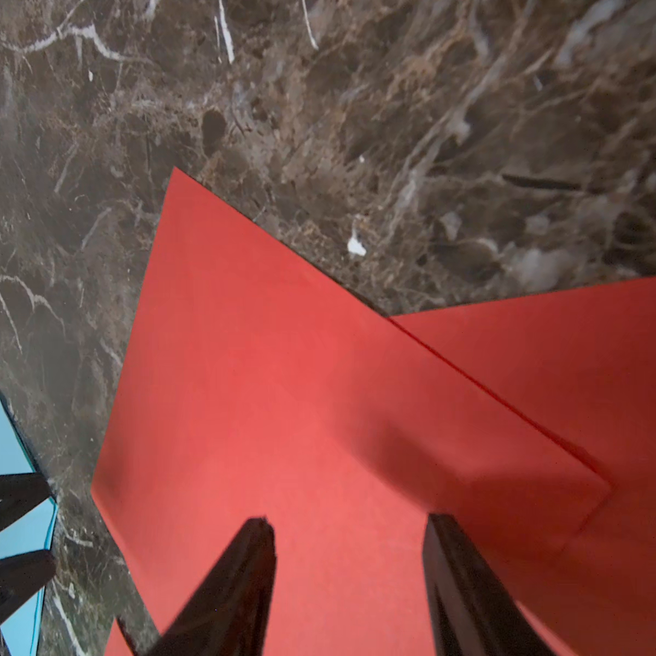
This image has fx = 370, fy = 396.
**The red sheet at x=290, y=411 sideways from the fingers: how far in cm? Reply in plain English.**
The lateral shift required before the jaws line up with the red sheet at x=290, y=411 is 2.1 centimeters to the left.

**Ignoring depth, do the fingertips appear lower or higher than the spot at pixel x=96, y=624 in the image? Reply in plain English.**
The fingertips are higher in the image.

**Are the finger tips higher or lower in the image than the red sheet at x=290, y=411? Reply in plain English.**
In the image, the finger tips appear lower than the red sheet at x=290, y=411.

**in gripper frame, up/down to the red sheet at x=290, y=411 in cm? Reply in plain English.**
The vertical component of the red sheet at x=290, y=411's offset from the gripper axis, in the wrist image, is 0.4 centimeters up.

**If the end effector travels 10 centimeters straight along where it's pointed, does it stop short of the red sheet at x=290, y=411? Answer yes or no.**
No

